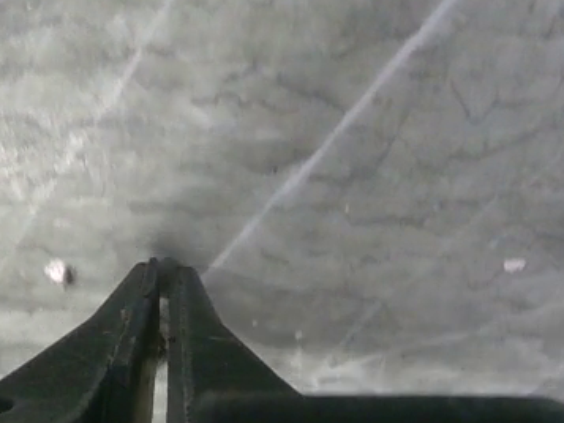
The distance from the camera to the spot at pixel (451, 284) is 15.4 centimetres.
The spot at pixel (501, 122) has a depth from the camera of 13.9 centimetres.
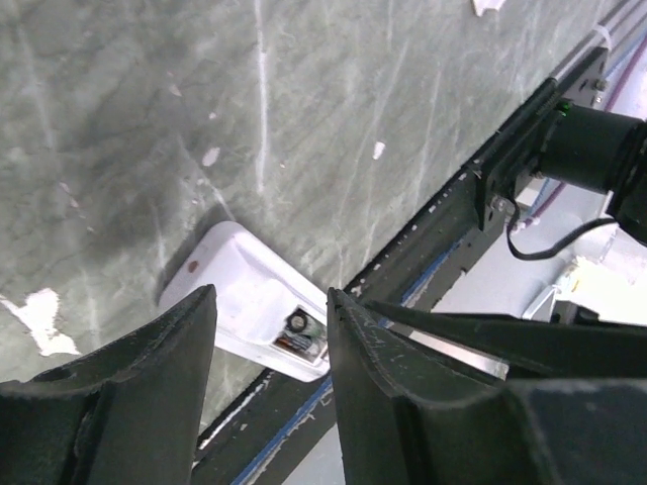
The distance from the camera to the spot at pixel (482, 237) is 40.5 centimetres.
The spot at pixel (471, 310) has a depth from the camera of 49.1 centimetres.
